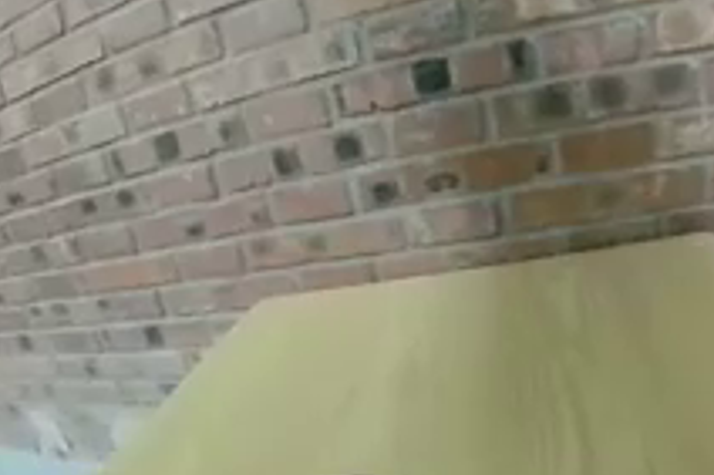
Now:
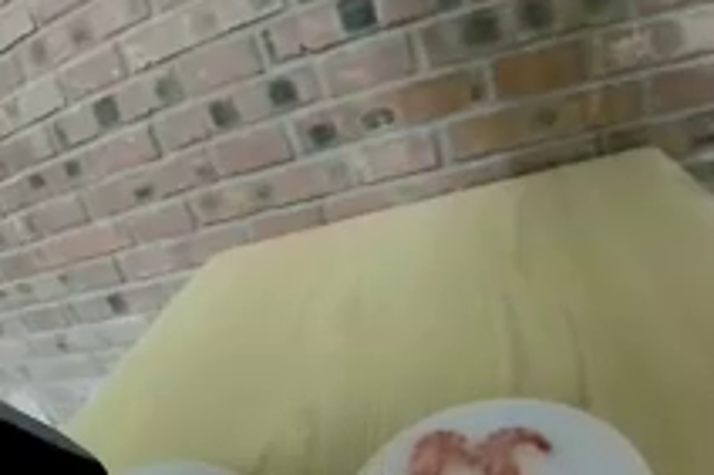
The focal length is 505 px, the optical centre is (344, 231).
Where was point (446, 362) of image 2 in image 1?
[511, 446]
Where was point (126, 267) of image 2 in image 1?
[167, 301]
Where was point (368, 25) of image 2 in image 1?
[441, 89]
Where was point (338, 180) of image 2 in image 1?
[395, 239]
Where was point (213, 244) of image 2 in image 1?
[260, 289]
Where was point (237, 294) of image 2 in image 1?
[286, 347]
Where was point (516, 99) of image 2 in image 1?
[582, 175]
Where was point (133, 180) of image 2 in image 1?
[185, 217]
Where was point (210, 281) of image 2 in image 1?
[256, 328]
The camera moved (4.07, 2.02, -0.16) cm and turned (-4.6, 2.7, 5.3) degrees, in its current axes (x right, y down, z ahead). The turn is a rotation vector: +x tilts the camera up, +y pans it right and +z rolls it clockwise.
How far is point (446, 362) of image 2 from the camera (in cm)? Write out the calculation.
Same point in image 1: (511, 446)
Lens distortion: too large to triangulate
Depth by eye ≈ 34.5 cm
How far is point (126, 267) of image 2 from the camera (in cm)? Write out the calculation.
Same point in image 1: (167, 301)
Lens distortion: too large to triangulate
Depth by eye ≈ 79.6 cm
